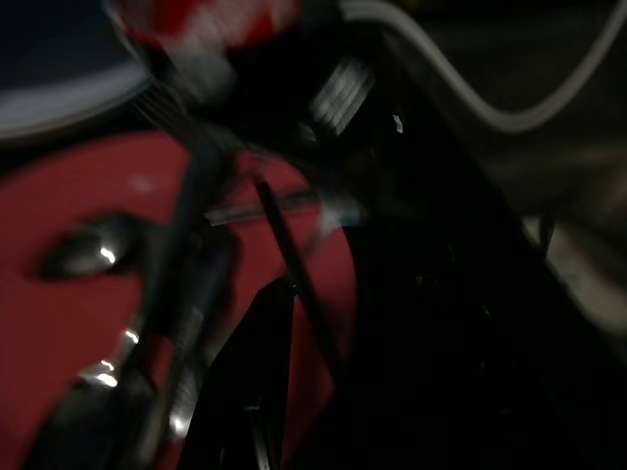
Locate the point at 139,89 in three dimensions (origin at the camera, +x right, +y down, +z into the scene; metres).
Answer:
(-0.131, -0.107, 0.296)

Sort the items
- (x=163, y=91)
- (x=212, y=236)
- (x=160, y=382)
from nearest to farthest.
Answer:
(x=160, y=382), (x=212, y=236), (x=163, y=91)

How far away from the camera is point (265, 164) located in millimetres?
240

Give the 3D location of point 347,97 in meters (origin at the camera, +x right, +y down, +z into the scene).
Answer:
(0.020, -0.089, 0.261)

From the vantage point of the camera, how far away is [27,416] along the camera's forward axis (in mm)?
154

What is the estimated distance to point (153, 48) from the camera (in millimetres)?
243

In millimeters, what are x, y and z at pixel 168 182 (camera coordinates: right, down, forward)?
(-86, -29, 231)

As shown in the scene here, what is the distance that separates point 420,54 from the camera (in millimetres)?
428

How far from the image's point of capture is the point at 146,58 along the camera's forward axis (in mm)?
259

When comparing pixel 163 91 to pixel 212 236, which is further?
pixel 163 91

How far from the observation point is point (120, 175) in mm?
231

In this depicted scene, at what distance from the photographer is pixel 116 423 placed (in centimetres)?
14.8

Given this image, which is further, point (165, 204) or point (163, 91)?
point (163, 91)

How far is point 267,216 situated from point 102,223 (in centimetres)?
8.5

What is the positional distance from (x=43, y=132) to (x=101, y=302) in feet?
0.523

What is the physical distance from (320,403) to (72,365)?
0.348 feet

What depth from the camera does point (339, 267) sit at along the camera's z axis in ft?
0.647

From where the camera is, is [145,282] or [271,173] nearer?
[145,282]

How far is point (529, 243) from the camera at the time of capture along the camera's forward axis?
247 mm

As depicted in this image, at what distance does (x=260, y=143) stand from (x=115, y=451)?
0.603 ft

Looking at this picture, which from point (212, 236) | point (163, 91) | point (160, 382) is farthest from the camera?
point (163, 91)

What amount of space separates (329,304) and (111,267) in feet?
0.350

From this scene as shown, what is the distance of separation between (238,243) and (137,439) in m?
0.099
